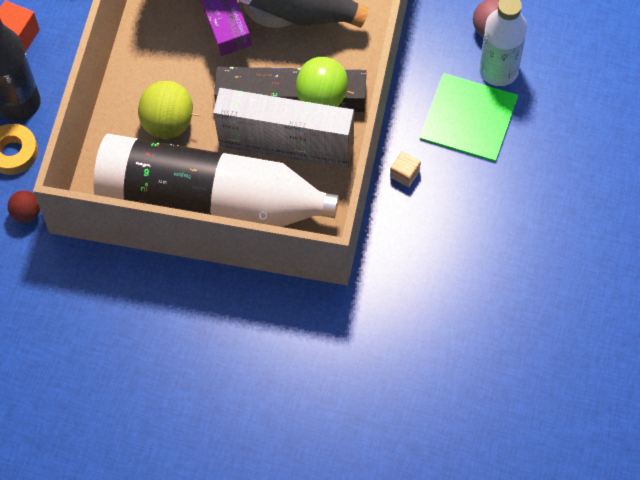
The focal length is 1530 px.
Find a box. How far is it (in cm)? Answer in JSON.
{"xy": [284, 127], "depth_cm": 198.1}
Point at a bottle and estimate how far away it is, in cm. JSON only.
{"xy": [503, 43], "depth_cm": 201.2}
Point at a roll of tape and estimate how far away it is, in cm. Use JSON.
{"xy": [24, 154], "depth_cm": 205.0}
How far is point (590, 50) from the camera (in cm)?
213.1
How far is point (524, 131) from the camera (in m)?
2.076
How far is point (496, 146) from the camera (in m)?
2.060
